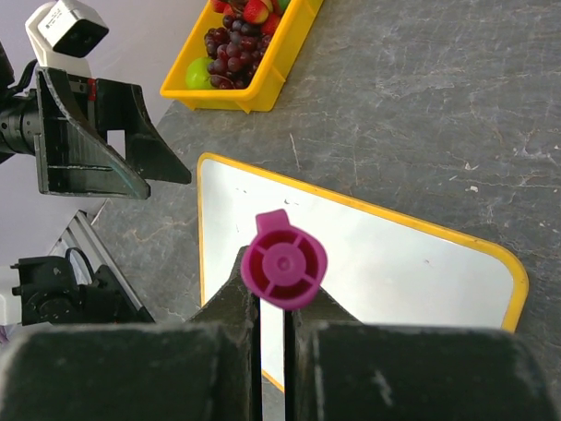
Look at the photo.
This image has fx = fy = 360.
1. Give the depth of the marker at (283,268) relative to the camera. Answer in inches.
3.0
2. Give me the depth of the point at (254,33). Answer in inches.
23.0
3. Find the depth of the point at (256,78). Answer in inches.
19.7
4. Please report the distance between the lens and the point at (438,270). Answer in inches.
8.4
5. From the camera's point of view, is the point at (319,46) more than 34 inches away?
No.
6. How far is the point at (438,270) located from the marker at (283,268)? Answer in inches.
6.6
